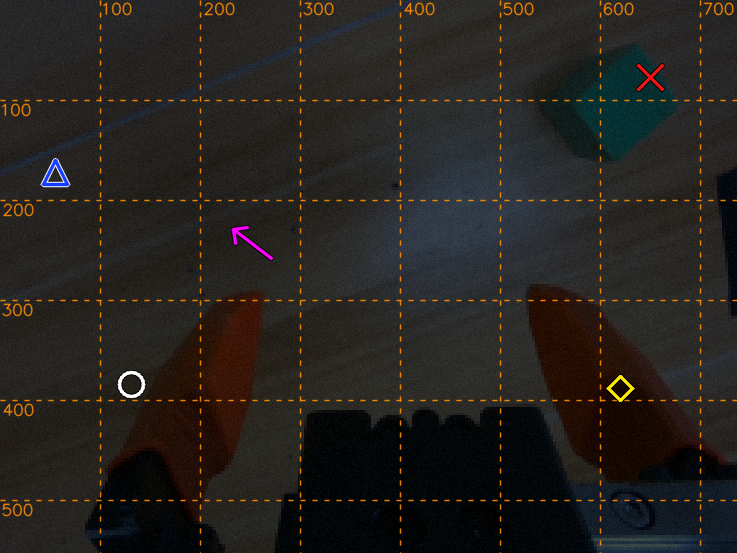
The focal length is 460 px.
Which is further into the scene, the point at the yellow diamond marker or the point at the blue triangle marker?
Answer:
the point at the blue triangle marker
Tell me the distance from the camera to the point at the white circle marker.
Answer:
~304 millimeters
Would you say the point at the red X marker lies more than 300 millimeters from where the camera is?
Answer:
no
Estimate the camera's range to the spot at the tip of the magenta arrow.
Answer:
~274 millimeters
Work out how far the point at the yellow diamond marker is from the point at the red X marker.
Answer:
~195 millimeters
